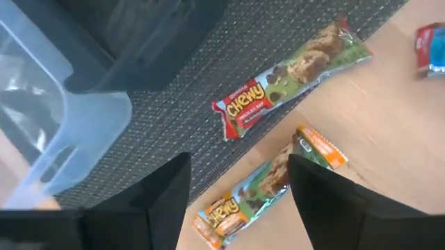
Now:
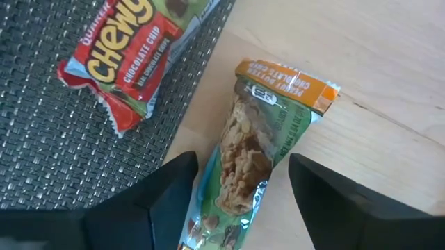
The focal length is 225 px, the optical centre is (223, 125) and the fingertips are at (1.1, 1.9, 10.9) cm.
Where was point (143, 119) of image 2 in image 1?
[238, 137]
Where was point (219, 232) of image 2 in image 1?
[253, 199]
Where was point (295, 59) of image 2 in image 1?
[328, 136]
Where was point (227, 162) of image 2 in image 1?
[273, 168]
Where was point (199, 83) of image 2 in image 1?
[271, 129]
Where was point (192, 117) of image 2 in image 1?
[261, 144]
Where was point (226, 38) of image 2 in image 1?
[294, 113]
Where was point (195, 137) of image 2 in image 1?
[257, 155]
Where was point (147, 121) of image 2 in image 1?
[240, 138]
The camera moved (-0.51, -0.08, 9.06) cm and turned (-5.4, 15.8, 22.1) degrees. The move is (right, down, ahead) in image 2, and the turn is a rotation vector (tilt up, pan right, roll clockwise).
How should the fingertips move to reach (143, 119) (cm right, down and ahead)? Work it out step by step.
Same point in image 1: (238, 137)
Lens distortion: small
Corrected for the turn = (238, 137) rotated by (5.4, -15.8, -22.1) degrees = (176, 122)
Disparity in x = 176 - 143 = 33 px
Pixels from centre = 176 - 223 = -47 px
Depth = (focal length · move right - pixels from centre · move ahead) / disparity = (225 · (-0.51) - (-47) · 9.06) / 33 = (-114.75 - (-425.82)) / 33 = 311.07 / 33 = 9.4 cm
Right of the camera = (x - centre x) · depth / focal length = (143 - 223) · 9.4 / 225 = -3.3 cm
Down from the camera = (y - centre y) · depth / focal length = (119 - 125) · 9.4 / 225 = -0.3 cm
From the fingertips = (right, down, depth) - fingertips = (-3.3, -0.3, 9.4) - (1.1, 1.9, 10.9) = (-4.4, -2.2, -1.5) cm
Between the fingers? no
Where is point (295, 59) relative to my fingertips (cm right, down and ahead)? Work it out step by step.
Same point in image 1: (328, 136)
Lens distortion: small
Corrected for the turn = (328, 136) rotated by (5.4, -15.8, -22.1) degrees = (254, 89)
Disparity in x = 254 - 295 = -41 px
Pixels from centre = 254 - 223 = 31 px
Depth = (focal length · move right - pixels from centre · move ahead) / disparity = (225 · (-0.51) - 31 · 9.06) / (-41) = (-114.75 - 280.86) / (-41) = -395.61 / (-41) = 9.6 cm
Right of the camera = (x - centre x) · depth / focal length = (295 - 223) · 9.6 / 225 = 3.1 cm
Down from the camera = (y - centre y) · depth / focal length = (59 - 125) · 9.6 / 225 = -2.8 cm
From the fingertips = (right, down, depth) - fingertips = (3.1, -2.8, 9.6) - (1.1, 1.9, 10.9) = (2.0, -4.7, -1.3) cm
Between the fingers? no
